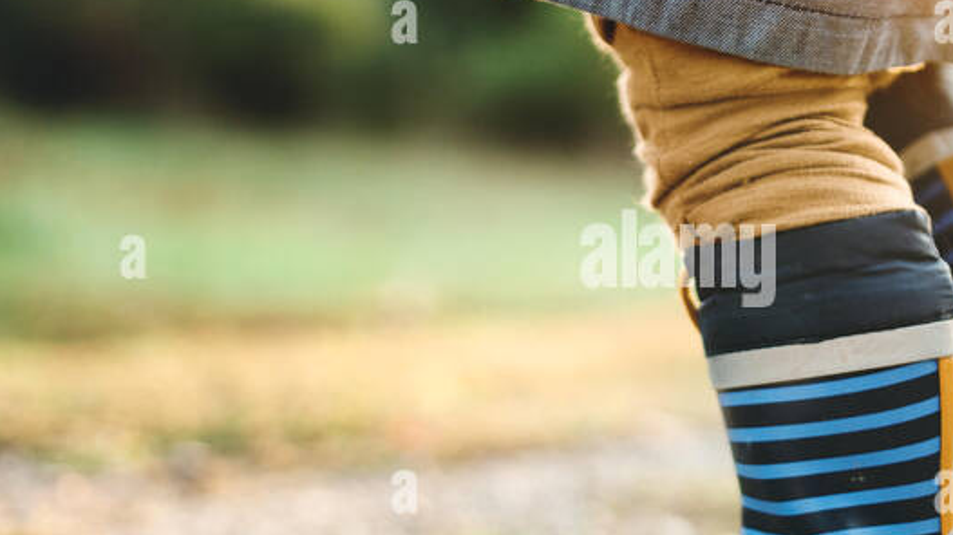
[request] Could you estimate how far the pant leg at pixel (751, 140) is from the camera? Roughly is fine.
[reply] About 26 inches.
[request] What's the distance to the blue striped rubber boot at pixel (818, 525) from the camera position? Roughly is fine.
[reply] 26 inches from the camera.
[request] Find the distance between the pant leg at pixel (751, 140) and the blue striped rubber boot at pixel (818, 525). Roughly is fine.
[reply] They're about 6 inches apart.
